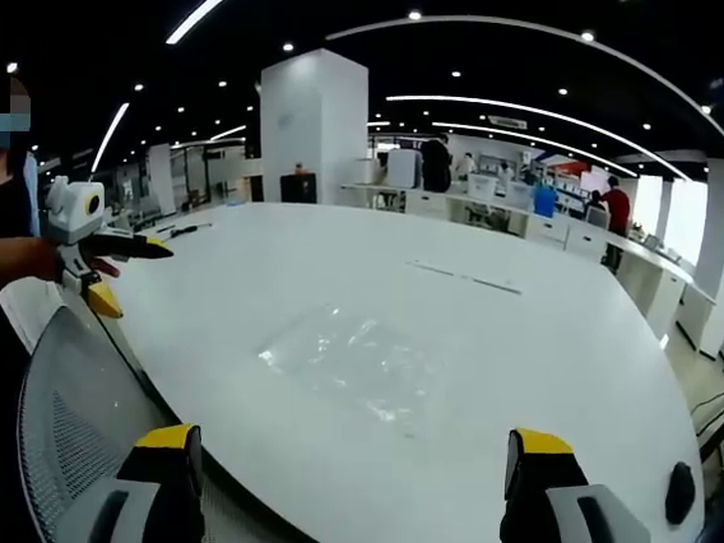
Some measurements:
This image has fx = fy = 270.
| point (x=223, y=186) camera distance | 524.2 centimetres |
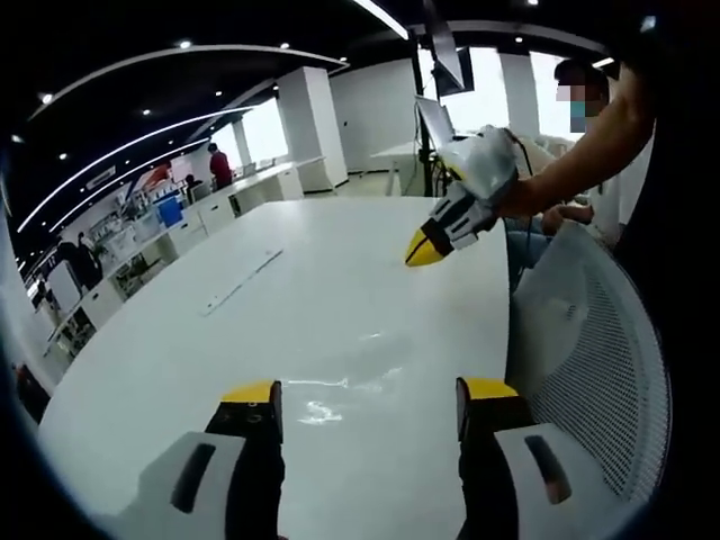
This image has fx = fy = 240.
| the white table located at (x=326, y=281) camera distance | 49.5 centimetres |
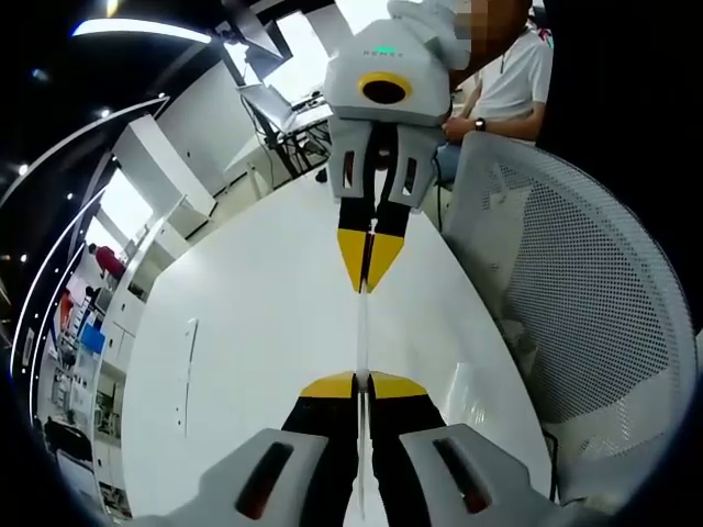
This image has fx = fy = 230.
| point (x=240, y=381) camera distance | 32.2 centimetres |
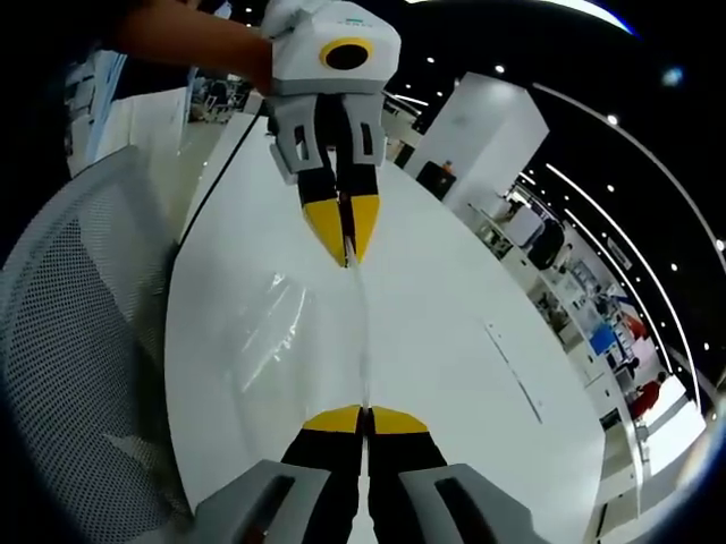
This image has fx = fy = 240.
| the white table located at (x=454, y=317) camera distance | 46.7 centimetres |
